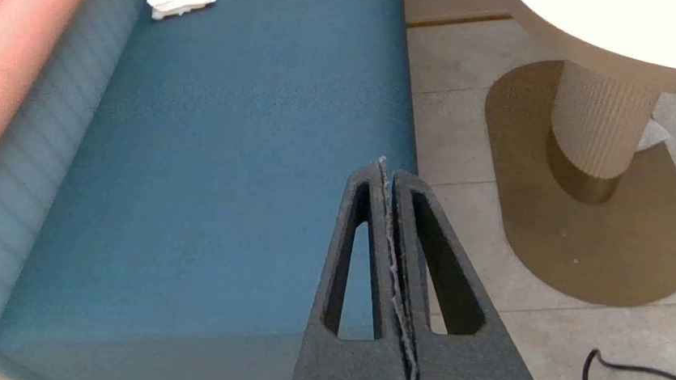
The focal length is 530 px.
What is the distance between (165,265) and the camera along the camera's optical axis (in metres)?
0.69

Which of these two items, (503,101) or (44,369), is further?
(503,101)

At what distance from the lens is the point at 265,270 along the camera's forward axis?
2.182ft

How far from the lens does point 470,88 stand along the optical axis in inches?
60.96

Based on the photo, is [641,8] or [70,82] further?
[70,82]

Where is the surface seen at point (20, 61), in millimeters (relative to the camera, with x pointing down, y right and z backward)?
(-162, -400, -664)

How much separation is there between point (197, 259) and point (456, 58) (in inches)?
47.26

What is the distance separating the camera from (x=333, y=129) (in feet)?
2.60

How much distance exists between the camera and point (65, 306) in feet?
2.24

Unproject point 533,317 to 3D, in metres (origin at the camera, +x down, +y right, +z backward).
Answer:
(0.271, 0.416, -1.114)

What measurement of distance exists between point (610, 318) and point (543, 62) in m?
0.80

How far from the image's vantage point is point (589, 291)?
1.12 m

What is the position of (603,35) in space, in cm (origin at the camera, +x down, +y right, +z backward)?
(-11.0, 18.9, -37.7)

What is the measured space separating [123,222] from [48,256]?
0.11 metres

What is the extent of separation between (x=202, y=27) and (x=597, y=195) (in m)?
0.93

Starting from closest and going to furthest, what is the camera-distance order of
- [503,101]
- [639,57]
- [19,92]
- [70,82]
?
[639,57] < [19,92] < [70,82] < [503,101]

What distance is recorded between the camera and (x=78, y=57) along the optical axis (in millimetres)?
880

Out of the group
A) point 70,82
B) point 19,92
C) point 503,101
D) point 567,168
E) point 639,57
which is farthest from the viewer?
point 503,101

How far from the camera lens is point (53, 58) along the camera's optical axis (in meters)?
0.82

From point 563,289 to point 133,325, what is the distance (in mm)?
889

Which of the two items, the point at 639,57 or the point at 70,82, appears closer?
the point at 639,57

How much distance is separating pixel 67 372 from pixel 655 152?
1.36 m

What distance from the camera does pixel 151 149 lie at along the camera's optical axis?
830 mm
